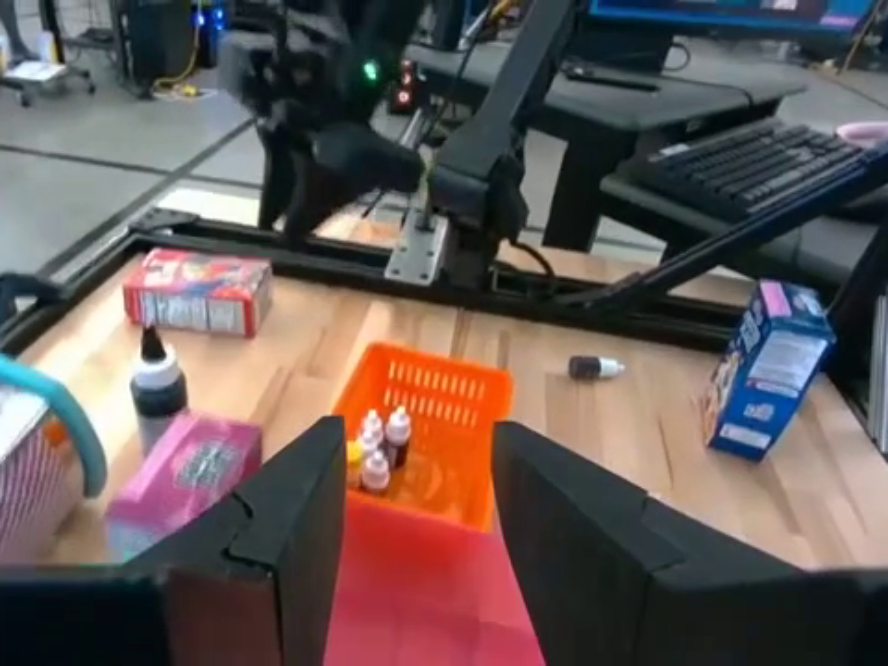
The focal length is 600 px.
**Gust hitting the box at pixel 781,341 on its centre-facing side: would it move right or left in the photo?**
right

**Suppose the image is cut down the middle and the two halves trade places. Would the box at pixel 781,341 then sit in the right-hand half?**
no

